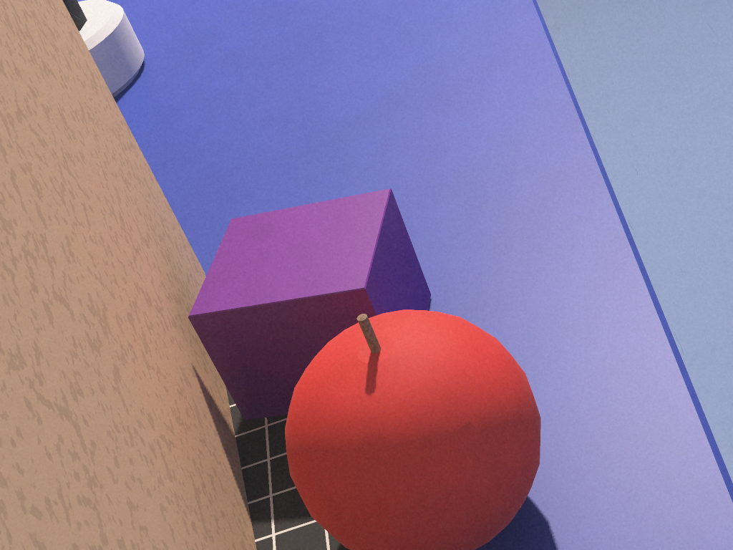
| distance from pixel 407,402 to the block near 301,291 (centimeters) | 7.6 |
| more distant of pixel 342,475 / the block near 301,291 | block near 301,291 |
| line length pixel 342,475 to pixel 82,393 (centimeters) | 6.9 |
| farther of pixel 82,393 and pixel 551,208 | pixel 551,208 |
